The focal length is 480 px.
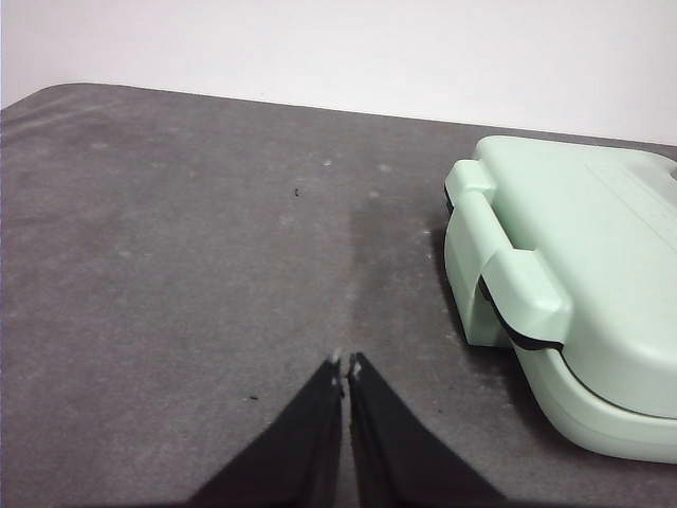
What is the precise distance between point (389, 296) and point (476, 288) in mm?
75

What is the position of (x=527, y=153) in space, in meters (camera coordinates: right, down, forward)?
(0.135, -0.075, 0.360)

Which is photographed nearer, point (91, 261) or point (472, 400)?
point (472, 400)

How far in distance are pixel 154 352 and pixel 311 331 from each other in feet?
0.30

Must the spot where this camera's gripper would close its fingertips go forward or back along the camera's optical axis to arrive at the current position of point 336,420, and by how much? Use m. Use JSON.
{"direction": "back", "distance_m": 0.019}

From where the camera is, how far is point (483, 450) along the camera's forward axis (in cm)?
24.2

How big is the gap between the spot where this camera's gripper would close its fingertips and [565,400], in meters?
0.14

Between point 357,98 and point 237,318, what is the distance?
47.0cm

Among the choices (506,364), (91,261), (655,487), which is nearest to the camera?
(655,487)

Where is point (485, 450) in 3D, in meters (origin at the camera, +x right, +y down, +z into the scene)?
(0.070, 0.098, 0.242)

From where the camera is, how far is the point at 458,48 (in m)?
0.65

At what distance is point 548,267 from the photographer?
0.794 feet

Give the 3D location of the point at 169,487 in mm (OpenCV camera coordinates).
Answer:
(-76, 101, 209)

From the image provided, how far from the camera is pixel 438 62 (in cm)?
66.2

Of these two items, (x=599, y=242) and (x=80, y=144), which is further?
(x=80, y=144)

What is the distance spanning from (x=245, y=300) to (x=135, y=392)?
0.09 m

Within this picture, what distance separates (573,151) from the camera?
1.230 feet

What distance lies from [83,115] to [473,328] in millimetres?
511

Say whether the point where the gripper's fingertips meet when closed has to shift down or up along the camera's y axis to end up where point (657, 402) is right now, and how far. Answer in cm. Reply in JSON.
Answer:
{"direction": "down", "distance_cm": 3.0}

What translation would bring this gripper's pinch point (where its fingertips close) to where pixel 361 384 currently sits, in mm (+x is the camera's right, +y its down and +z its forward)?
(2, -2, -23)

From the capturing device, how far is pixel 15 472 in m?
0.21

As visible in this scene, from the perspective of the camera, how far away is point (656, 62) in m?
0.67

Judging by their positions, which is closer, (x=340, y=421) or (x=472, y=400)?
(x=340, y=421)

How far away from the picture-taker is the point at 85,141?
49.9 centimetres

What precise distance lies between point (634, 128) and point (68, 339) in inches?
30.61

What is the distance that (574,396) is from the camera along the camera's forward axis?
0.21m

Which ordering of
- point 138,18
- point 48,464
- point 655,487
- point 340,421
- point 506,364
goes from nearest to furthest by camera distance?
point 340,421 < point 48,464 < point 655,487 < point 506,364 < point 138,18
